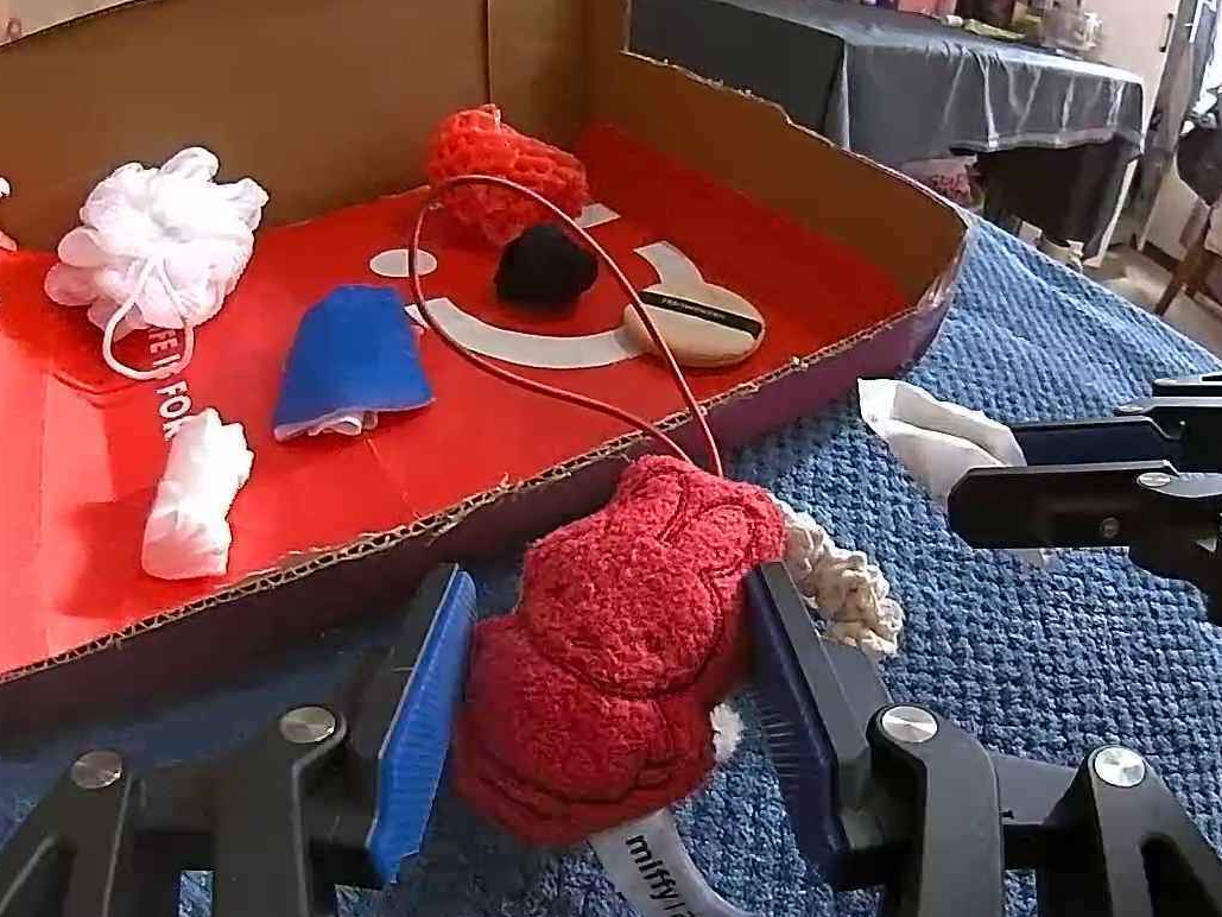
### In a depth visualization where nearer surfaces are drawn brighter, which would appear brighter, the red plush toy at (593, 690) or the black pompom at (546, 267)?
the red plush toy

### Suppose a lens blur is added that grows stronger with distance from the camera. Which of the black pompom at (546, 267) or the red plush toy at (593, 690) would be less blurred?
the red plush toy

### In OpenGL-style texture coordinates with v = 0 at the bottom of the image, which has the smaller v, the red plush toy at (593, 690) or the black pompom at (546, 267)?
the red plush toy

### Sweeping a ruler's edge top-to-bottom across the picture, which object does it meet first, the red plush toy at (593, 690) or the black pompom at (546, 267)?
the black pompom

